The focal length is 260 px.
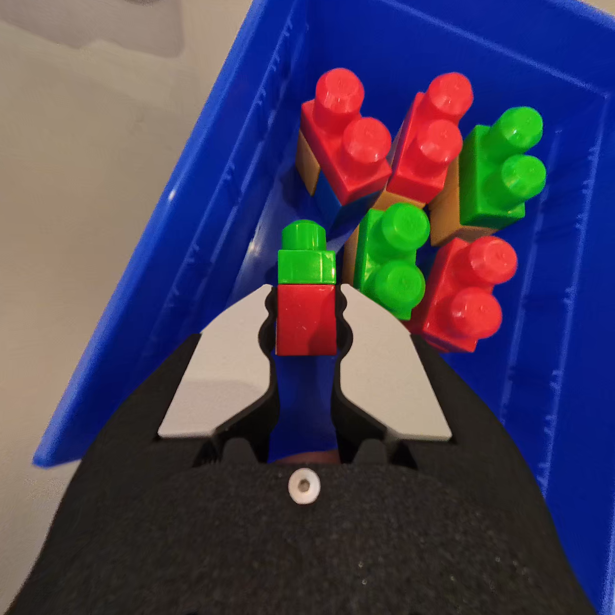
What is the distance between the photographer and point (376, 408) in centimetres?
6.8

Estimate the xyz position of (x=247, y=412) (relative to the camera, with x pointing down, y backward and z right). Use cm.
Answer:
(2.7, -6.7, -1.5)

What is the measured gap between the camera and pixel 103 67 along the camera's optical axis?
0.210 metres

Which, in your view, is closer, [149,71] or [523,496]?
[523,496]

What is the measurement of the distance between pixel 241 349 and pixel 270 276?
123mm

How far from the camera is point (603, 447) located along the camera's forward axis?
0.111 meters

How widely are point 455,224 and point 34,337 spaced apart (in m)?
0.309

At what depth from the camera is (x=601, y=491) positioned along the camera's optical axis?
0.352 ft

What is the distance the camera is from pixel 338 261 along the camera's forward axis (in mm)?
208

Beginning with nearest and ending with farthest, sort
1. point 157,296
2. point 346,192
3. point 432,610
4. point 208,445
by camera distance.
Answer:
1. point 432,610
2. point 208,445
3. point 157,296
4. point 346,192

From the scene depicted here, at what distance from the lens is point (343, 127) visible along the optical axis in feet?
0.501

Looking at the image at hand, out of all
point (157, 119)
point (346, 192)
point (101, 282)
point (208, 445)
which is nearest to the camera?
point (208, 445)

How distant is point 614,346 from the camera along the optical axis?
11.8cm

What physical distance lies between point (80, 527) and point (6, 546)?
0.217 metres

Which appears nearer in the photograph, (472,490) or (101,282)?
(472,490)

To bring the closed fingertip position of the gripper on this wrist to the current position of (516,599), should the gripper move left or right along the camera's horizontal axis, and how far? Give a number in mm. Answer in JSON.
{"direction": "right", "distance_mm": 31}

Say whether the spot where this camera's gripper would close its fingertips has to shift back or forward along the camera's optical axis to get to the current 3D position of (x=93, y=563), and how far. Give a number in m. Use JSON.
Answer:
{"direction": "back", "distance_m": 0.103}

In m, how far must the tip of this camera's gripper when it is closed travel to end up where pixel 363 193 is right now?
0.079

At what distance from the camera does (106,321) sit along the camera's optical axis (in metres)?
0.089

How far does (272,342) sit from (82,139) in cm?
23.6

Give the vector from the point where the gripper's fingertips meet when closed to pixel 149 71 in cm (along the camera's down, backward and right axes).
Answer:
(-18.7, -7.1, -13.1)

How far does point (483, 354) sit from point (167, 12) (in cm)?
38.0

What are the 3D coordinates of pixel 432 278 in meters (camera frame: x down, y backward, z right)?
(-0.019, -0.165, 0.080)

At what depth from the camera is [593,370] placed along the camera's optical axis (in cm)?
12.3

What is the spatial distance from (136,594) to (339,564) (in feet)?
0.098

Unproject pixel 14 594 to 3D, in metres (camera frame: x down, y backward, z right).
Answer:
(0.177, -0.159, -0.180)

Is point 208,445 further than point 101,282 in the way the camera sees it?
No
